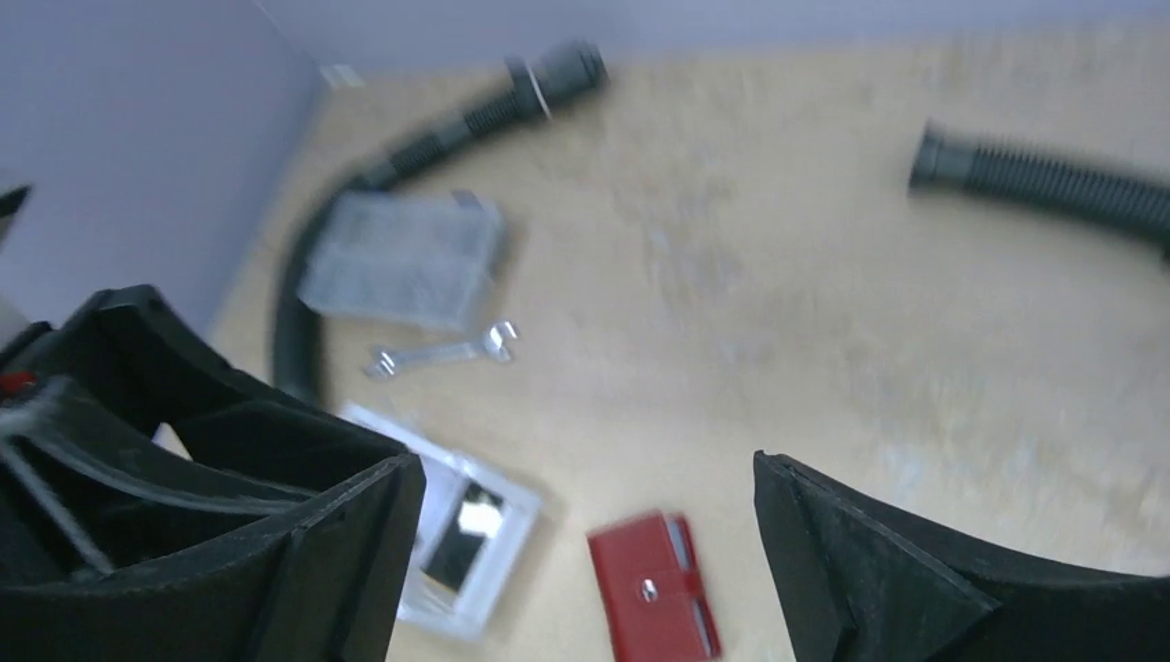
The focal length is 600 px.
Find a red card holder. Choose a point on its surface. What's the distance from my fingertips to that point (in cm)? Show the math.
Where the fingertips would meet: pixel (586, 485), depth ≈ 14.6 cm
Red card holder: pixel (639, 550), depth ≈ 46.1 cm
Forward = object depth - fingertip depth = 46.1 - 14.6 = 31.5 cm
Right of the fingertips ≈ 3.6 cm
Down from the fingertips ≈ 12.8 cm
Straight-line distance = √(forward² + right² + down²) = √(31.5² + 3.6² + 12.8²) = 34.2 cm
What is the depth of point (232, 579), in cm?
7.1
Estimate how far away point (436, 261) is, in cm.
60.1
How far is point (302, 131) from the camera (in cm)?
83.5
